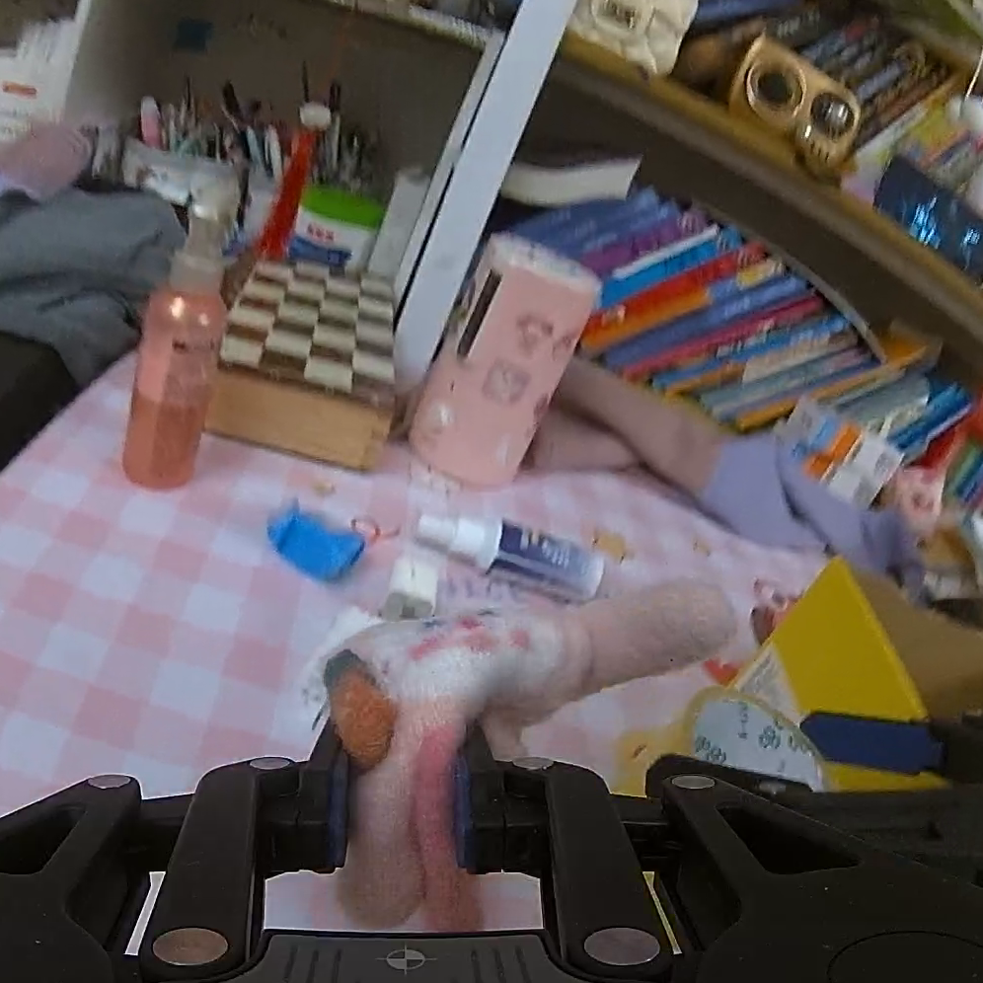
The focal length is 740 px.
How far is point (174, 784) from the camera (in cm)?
27.3
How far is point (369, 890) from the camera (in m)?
0.12
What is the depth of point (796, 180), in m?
0.57
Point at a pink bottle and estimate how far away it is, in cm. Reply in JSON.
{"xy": [530, 301], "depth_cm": 44.8}
